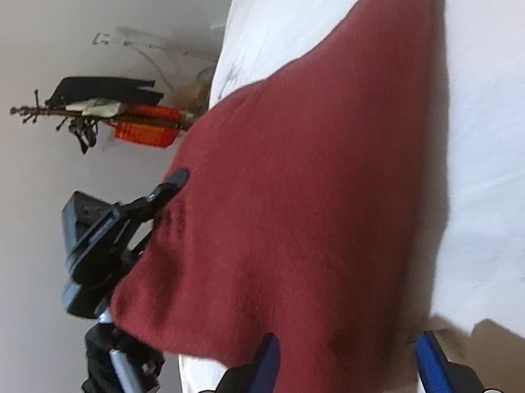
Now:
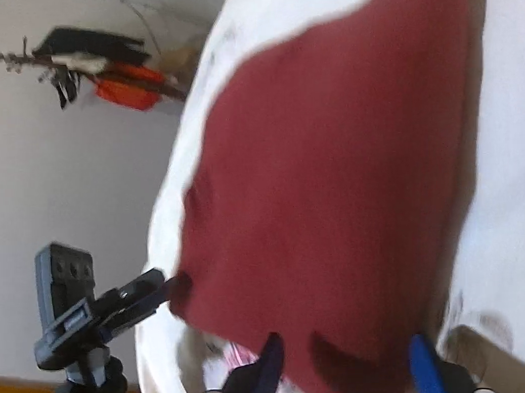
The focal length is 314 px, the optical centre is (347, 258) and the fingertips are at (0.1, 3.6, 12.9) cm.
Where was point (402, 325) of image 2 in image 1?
[375, 331]
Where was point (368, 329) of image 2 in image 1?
[343, 332]
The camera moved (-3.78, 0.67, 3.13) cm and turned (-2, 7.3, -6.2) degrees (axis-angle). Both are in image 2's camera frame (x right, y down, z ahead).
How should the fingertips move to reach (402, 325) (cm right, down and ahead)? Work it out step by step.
Same point in image 1: (375, 331)
Lens distortion: small
Corrected for the turn = (375, 331) rotated by (2, -7.3, 6.2) degrees = (328, 320)
Disparity in x = 328 − 402 = -74 px
Pixels from centre = 328 − 347 = -19 px
Depth = (focal length × move right − pixels from centre × move ahead) ÷ disparity = (314 × (-3.78) − (-19) × 3.13) ÷ (-74) = (-1186.92 − (-59.47)) ÷ (-74) = -1127.45 ÷ (-74) = 15.2 cm
Right of the camera ≈ 2.8 cm
Down from the camera ≈ 3.4 cm
Offset = (right, down, depth) − fingertips = (2.8, 3.4, 15.2) − (0.1, 3.6, 12.9) = (2.7, -0.2, 2.3) cm
Between the fingers? no
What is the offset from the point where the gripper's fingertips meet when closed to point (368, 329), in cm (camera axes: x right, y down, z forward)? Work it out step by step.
Same point in image 1: (343, 332)
Lens distortion: small
Corrected for the turn = (343, 332) rotated by (2, -7.3, 6.2) degrees = (296, 318)
Disparity in x = 296 − 368 = -72 px
Pixels from centre = 296 − 347 = -51 px
Depth = (focal length × move right − pixels from centre × move ahead) ÷ disparity = (314 × (-3.78) − (-51) × 3.13) ÷ (-72) = (-1186.92 − (-159.63)) ÷ (-72) = -1027.29 ÷ (-72) = 14.3 cm
Right of the camera = (x − centre x) × depth ÷ focal length = (368 − 347) × 14.3 ÷ 314 = 1.0 cm
Down from the camera = (y − centre y) × depth ÷ focal length = (329 − 258) × 14.3 ÷ 314 = 3.2 cm
Offset = (right, down, depth) − fingertips = (1.0, 3.2, 14.3) − (0.1, 3.6, 12.9) = (0.9, -0.4, 1.4) cm
Between the fingers? maybe
